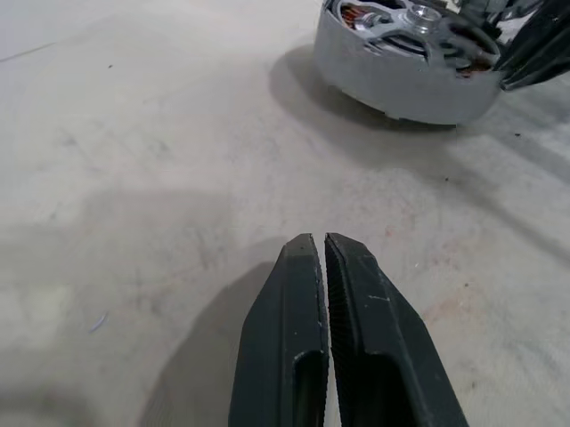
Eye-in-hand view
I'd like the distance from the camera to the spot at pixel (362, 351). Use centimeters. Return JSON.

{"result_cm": 6.0}

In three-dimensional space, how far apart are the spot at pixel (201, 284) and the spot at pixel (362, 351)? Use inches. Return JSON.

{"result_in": 2.5}

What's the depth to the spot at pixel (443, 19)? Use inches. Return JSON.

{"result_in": 6.5}

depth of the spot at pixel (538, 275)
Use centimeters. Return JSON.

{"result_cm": 12.3}

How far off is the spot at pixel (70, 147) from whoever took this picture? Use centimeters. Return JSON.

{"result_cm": 14.2}

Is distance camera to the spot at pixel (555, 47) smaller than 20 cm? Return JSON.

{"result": true}

